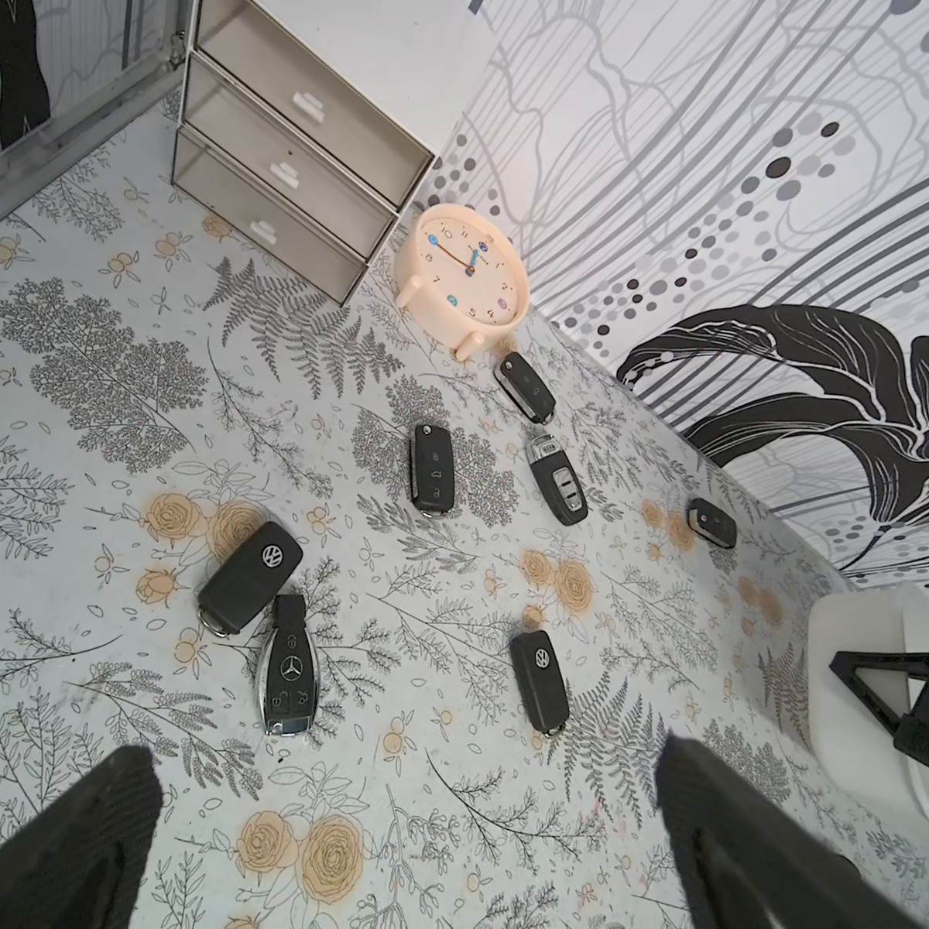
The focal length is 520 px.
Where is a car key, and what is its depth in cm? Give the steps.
Pixel: (289, 656)
Edges: (257, 665), (317, 663)
Size in the image = √((317 − 257)² + (665 − 663)²) = 60 px
Physical size ≈ 3.4 cm
Distance from the camera = focal length × physical size ÷ size in the image = 520 × 3.4 ÷ 60 = 29.5 cm
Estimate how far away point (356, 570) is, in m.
0.361
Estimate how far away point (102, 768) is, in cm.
8.3
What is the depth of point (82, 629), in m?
0.277
